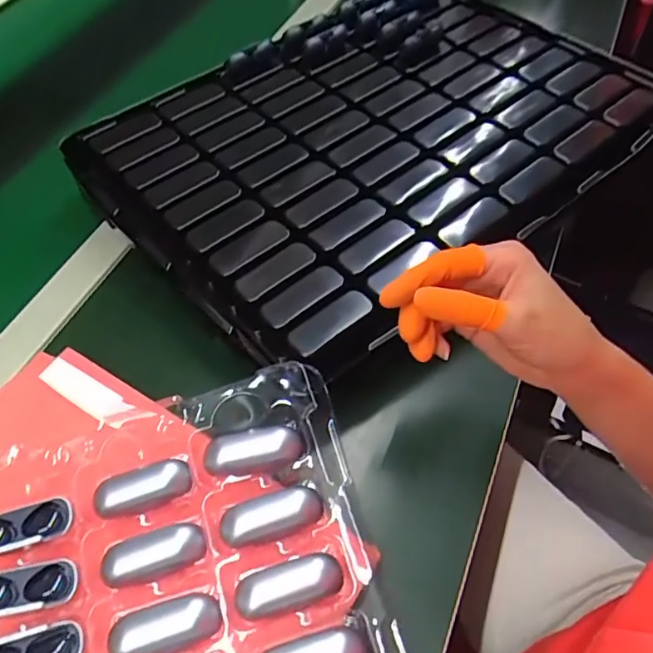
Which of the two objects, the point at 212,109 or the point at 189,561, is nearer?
the point at 189,561

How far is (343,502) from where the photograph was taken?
30.6 cm

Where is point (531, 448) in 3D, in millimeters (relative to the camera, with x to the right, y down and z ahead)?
(381, 229, 1045)

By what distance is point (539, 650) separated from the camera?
39.7cm

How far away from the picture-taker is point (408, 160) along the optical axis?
1.568 feet

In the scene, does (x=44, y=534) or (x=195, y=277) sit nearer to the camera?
(x=44, y=534)

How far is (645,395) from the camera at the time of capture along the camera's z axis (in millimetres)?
361

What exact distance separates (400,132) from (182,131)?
196 millimetres

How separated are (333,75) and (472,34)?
0.548 feet

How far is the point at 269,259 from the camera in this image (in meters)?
0.413

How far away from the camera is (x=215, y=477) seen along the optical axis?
33.4 cm

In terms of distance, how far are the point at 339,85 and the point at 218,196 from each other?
18.6cm

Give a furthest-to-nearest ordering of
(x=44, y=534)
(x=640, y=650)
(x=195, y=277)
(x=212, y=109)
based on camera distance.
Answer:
(x=212, y=109) → (x=195, y=277) → (x=44, y=534) → (x=640, y=650)

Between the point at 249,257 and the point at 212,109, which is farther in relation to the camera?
the point at 212,109

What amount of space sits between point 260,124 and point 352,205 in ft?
0.443

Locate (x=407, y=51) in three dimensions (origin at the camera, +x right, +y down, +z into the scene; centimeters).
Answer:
(7.8, -26.8, 55.5)

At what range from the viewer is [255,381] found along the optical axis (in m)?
0.337

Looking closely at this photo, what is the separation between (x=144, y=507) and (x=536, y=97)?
48.5 centimetres

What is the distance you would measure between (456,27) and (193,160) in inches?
13.12

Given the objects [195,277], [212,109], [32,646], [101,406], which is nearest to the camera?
[32,646]

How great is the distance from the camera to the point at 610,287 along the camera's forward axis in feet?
4.304

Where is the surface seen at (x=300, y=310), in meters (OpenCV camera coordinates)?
(-0.018, -0.011, 0.386)

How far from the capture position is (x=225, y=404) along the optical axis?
13.05 inches
